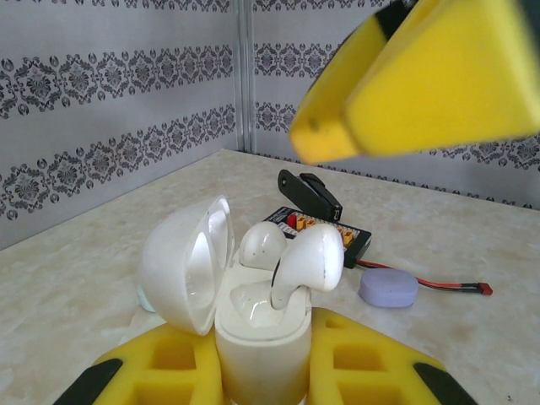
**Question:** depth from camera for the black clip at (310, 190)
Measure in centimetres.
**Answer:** 52.7

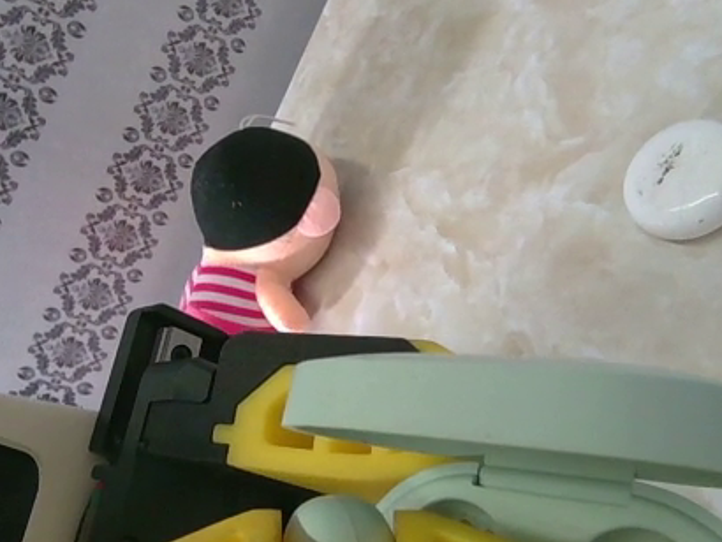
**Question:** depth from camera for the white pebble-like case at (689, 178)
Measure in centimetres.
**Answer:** 27.1

